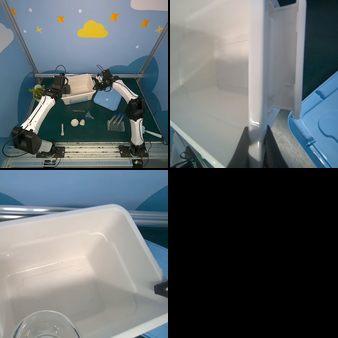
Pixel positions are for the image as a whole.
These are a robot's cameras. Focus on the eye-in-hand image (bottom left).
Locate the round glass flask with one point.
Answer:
(47, 331)

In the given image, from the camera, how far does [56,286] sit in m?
0.364

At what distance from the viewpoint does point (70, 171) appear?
0.362m

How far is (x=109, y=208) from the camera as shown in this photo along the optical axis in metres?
0.329

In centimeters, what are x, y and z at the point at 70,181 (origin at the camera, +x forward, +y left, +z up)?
(38.3, 4.4, 18.1)

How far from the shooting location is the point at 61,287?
1.205 ft

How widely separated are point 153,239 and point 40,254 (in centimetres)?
48.3

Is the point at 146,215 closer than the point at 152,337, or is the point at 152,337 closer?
the point at 152,337

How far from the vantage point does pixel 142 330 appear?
0.212 m

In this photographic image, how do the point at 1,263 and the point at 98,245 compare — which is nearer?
the point at 1,263

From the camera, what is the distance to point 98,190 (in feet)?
1.423

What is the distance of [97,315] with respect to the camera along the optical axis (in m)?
0.360

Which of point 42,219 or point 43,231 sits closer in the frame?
point 42,219

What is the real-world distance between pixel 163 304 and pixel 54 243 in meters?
0.250

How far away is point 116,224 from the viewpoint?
0.353m

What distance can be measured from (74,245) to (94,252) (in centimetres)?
7.7

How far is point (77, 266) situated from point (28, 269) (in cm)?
16.2

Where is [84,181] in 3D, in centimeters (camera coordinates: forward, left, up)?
(39.8, 0.6, 18.1)
